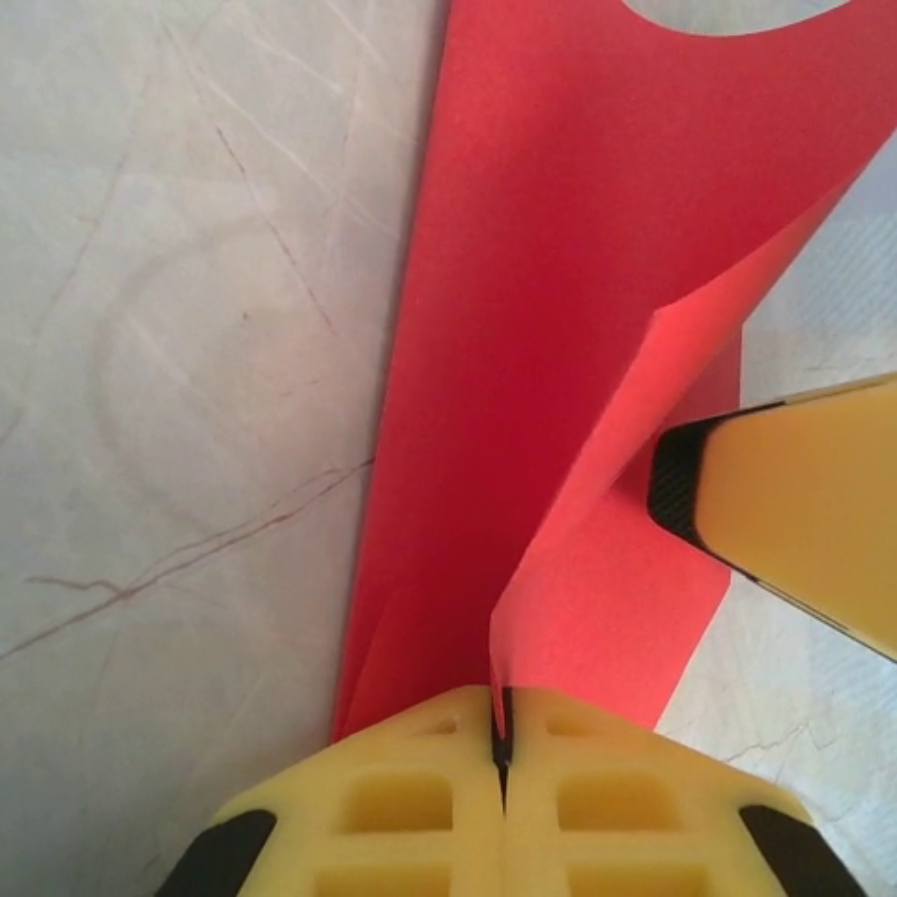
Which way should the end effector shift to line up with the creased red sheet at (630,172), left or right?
Should be right.
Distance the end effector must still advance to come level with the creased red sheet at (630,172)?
35 mm.
